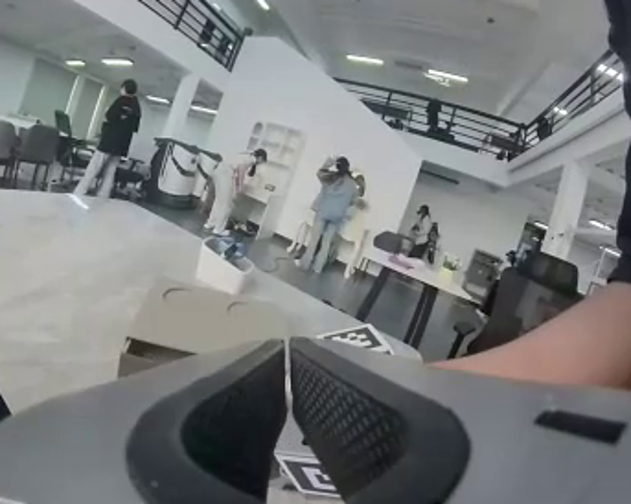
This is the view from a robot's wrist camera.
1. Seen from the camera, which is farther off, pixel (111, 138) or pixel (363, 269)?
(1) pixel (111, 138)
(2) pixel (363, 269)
2
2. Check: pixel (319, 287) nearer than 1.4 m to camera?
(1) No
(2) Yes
1
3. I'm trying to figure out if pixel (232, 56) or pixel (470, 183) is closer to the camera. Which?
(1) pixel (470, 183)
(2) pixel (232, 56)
2
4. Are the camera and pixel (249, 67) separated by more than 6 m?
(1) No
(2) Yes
1
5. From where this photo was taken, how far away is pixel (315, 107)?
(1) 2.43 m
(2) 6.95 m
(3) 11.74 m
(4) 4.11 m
4
